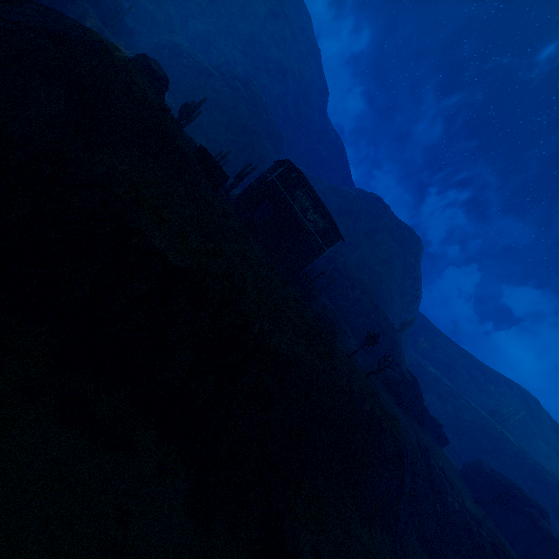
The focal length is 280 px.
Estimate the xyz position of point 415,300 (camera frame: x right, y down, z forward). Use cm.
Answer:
(3332, 525, 6856)

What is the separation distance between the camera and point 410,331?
7094 centimetres

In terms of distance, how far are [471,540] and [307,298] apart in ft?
83.2

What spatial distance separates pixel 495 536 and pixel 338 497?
22.3 m

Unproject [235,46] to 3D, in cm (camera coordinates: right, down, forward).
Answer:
(-1255, -6621, 7950)

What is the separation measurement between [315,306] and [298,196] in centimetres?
1332

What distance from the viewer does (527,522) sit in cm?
2959

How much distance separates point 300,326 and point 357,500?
1063 cm

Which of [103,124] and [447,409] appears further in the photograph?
[447,409]

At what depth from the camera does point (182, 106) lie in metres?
28.4

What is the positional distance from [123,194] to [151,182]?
2.89 m

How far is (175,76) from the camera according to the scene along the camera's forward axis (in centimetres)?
5188

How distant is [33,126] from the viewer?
11.8 metres

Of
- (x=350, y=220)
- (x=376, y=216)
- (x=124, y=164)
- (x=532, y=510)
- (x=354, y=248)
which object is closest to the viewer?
(x=124, y=164)

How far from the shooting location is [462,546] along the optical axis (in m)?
23.3

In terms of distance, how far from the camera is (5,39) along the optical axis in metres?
12.3

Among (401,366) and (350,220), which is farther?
(350,220)

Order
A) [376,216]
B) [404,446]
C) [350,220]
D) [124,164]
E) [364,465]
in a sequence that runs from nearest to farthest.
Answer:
1. [124,164]
2. [364,465]
3. [404,446]
4. [350,220]
5. [376,216]

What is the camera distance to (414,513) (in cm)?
2341

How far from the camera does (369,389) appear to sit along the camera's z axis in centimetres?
2203

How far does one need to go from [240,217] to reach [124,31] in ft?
168

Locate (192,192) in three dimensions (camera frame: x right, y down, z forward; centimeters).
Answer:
(-575, -575, 1850)
